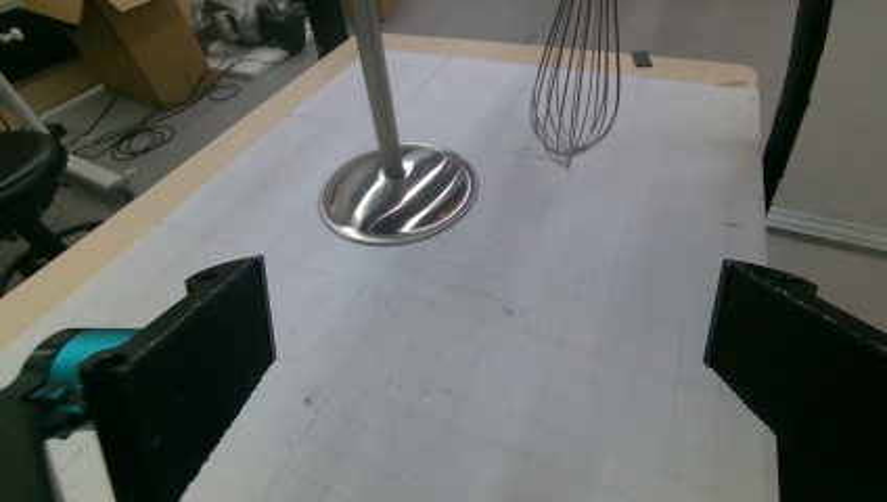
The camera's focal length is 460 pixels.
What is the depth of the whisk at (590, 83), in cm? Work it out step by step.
Real size ≈ 9.8 cm
Opposite edges: (537, 78), (620, 86)
Size in pixels = √((620 − 537)² + (86 − 78)²) = 83 px
Distance from the camera = focal length × real size ÷ size in pixels = 460 × 9.8 ÷ 83 = 54.3 cm
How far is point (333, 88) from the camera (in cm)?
59.0
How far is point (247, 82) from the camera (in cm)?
212.0
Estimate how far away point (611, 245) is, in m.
0.357
